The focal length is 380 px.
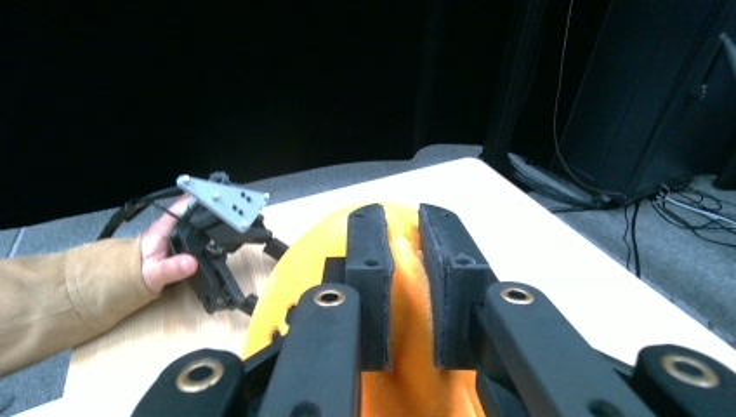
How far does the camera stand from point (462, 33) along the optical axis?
1543mm

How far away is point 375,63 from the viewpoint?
148.4 cm

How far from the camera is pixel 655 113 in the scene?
1276mm

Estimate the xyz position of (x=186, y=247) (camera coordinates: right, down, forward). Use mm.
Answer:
(-168, 37, 350)

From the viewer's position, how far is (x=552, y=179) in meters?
1.656

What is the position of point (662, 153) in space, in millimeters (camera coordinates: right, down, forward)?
(1100, -203, 1396)

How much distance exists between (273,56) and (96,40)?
525 millimetres

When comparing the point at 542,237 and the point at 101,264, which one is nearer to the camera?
the point at 101,264

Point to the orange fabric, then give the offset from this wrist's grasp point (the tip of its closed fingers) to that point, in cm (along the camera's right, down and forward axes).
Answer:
(408,287), offset (0.1, 1.2, -2.5)

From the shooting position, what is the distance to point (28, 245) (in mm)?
1357

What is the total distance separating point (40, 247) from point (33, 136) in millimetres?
409

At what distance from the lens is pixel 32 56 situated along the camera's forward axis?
1099 mm

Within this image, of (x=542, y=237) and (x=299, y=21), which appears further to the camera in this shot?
(x=299, y=21)

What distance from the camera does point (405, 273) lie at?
8.9 cm

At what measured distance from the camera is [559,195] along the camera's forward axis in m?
1.614

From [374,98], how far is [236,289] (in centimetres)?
132.6

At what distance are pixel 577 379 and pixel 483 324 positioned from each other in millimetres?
22

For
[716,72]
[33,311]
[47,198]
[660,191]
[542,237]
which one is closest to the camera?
[33,311]
